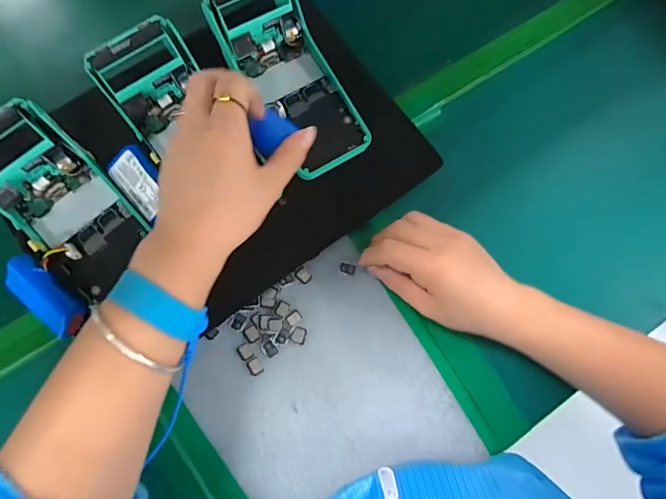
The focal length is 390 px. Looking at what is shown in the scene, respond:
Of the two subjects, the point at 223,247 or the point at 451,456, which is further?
the point at 451,456

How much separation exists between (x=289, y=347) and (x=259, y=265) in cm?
8.1

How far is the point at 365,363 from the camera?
342 mm

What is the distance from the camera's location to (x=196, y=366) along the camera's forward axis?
328 millimetres

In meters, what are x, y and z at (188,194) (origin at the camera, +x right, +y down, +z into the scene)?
(-0.092, -0.035, 0.248)

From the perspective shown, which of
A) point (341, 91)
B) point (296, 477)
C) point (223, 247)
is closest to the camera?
point (223, 247)

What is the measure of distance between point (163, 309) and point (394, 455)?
0.221 metres

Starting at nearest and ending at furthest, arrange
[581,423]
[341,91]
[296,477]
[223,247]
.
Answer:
1. [223,247]
2. [296,477]
3. [341,91]
4. [581,423]

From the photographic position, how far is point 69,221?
0.326 meters

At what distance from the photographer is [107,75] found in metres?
0.299

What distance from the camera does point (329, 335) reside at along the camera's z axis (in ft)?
1.130

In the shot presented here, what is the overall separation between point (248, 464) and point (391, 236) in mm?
217

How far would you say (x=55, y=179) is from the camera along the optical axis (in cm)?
32.7

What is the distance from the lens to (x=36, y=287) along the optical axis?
0.971ft

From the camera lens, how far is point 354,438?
0.327m

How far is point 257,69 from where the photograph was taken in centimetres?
36.5

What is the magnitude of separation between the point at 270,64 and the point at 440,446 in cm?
37.2

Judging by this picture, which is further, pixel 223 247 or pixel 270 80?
pixel 270 80

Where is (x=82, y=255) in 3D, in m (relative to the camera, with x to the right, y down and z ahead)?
(-0.203, 0.005, 0.317)

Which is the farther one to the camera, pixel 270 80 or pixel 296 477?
pixel 270 80

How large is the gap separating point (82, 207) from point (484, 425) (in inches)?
15.35

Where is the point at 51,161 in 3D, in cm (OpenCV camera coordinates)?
(-22.1, -7.0, 30.8)

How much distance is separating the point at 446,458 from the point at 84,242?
0.349 m
